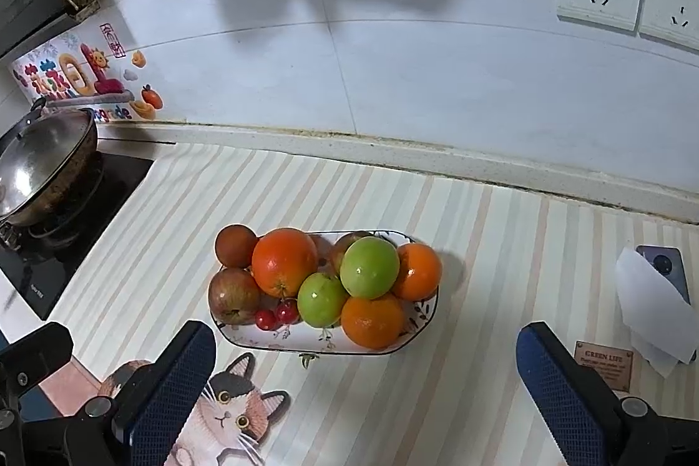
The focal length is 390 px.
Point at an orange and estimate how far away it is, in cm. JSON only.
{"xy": [372, 324], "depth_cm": 36.3}
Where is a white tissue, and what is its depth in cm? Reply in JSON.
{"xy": [656, 312], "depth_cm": 32.5}
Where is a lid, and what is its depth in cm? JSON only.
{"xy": [42, 146], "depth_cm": 52.9}
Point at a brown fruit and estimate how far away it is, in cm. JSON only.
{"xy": [233, 293], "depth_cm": 40.0}
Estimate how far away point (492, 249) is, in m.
0.453
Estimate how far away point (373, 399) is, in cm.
36.5
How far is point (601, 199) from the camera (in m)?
0.457
